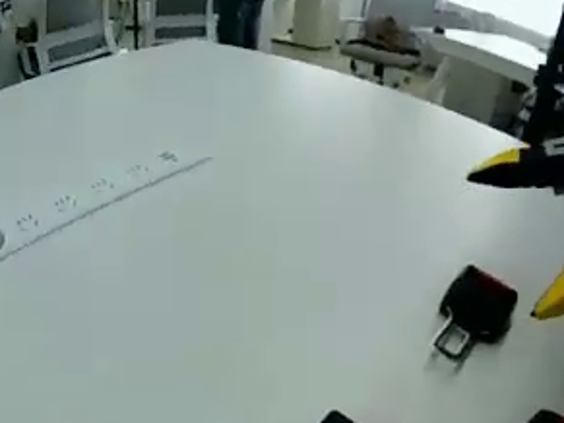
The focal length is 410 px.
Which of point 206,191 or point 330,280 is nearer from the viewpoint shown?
point 330,280

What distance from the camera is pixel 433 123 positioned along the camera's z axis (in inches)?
24.24

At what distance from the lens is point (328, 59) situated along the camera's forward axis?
4099 millimetres

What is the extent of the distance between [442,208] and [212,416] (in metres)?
0.306

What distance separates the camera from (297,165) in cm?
44.7

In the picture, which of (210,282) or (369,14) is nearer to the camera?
(210,282)

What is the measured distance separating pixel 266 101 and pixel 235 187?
0.268 m

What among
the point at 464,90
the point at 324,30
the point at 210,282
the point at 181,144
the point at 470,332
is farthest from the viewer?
the point at 324,30

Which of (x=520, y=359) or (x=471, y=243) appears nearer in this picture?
(x=520, y=359)

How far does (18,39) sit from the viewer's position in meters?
2.109

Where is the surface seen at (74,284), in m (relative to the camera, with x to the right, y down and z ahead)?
(-0.154, 0.051, 0.274)

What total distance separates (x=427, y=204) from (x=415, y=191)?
0.087 ft

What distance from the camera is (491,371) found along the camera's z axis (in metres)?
0.232

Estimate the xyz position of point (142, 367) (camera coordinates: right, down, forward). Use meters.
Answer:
(-0.084, 0.091, 0.222)

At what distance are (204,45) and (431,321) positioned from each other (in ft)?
3.076

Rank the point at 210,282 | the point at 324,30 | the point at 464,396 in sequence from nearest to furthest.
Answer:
the point at 464,396
the point at 210,282
the point at 324,30

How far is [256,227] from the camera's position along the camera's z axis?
347 mm

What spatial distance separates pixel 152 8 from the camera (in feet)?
9.089

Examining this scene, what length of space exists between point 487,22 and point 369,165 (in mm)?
4199

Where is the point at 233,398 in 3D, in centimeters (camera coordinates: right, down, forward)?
(-2.8, 10.4, 21.1)

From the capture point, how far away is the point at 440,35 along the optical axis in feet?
5.941

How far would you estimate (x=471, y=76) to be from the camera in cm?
206.3

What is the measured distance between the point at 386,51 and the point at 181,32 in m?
1.598
